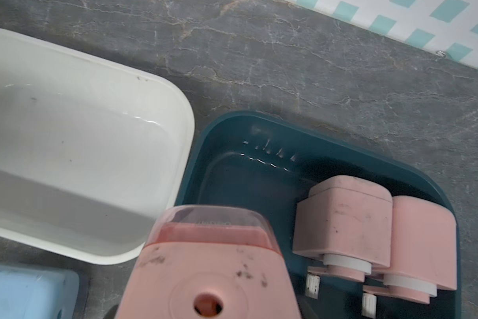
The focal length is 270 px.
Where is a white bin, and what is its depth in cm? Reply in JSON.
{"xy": [30, 142], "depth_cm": 28.6}
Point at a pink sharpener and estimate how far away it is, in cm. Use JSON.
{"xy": [185, 314], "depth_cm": 6.4}
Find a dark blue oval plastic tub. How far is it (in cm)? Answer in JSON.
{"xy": [258, 162], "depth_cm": 30.6}
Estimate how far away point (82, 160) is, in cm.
28.6
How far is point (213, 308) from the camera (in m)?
0.067
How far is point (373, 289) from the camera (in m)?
0.250
